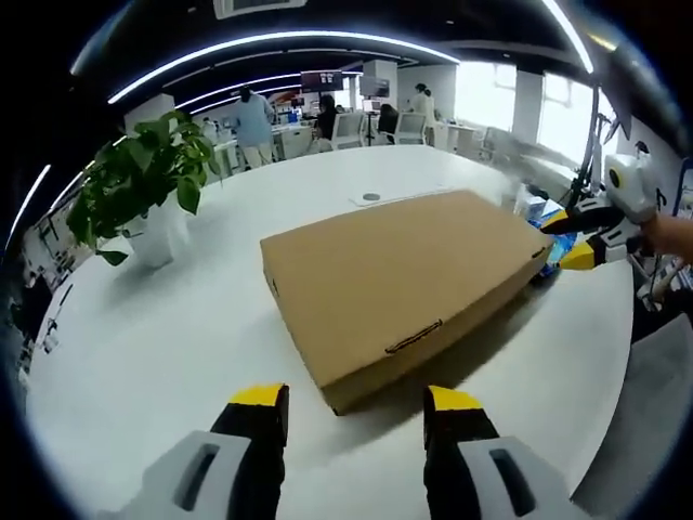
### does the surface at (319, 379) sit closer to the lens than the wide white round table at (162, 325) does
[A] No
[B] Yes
[B]

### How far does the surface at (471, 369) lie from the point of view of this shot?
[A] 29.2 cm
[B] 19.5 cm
[B]

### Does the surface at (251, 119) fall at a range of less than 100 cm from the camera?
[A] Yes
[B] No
[B]

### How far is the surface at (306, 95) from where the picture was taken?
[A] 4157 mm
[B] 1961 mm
[A]

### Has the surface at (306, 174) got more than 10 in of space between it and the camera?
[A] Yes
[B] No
[A]

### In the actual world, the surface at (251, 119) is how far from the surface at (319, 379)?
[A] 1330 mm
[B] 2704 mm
[B]

